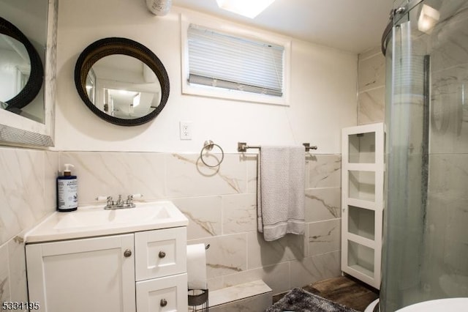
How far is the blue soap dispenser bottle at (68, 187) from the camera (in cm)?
111.9
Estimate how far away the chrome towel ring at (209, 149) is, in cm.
151.1
